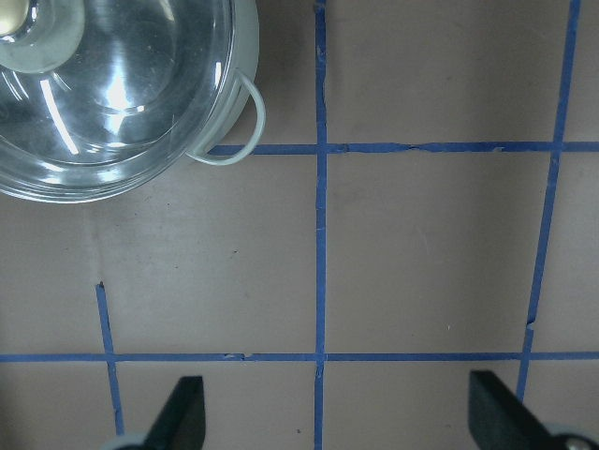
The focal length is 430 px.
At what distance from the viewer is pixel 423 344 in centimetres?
49.5

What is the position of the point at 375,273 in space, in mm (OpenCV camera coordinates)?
(77, 56, 474)

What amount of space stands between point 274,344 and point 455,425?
0.24 meters

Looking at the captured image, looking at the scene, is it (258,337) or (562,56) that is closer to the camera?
(562,56)

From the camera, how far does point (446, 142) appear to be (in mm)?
436

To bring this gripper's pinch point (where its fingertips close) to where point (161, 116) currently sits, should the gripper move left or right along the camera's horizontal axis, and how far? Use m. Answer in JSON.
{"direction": "left", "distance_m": 0.135}

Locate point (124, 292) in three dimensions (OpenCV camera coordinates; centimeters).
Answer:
(-20.2, 7.9, 48.4)

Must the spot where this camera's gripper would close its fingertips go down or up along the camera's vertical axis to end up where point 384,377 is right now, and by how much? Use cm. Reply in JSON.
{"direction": "down", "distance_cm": 12.2}

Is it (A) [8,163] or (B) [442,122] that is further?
(B) [442,122]

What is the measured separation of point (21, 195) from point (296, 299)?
0.918 ft

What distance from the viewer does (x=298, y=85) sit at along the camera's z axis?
0.42 m

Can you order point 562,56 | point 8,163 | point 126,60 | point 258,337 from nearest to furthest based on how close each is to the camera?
point 8,163 → point 126,60 → point 562,56 → point 258,337

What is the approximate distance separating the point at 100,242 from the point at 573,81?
51.1 centimetres

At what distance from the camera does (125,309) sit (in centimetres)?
49.0

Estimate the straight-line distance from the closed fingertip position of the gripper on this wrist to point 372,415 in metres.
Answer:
0.41

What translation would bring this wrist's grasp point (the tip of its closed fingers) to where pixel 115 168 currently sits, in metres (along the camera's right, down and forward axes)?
(-0.154, -0.101, 0.167)

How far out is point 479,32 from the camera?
409 mm

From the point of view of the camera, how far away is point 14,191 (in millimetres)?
320

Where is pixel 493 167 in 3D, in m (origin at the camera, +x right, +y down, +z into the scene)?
(0.193, -0.056, 0.442)

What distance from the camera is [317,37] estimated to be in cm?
41.2

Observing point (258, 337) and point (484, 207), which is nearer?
point (484, 207)

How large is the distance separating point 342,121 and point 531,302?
0.952ft

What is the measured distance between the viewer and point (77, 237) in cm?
46.8

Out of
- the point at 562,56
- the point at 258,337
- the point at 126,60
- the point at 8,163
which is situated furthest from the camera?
the point at 258,337

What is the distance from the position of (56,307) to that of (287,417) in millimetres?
298

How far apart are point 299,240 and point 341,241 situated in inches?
1.78

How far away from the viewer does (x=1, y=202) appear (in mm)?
459
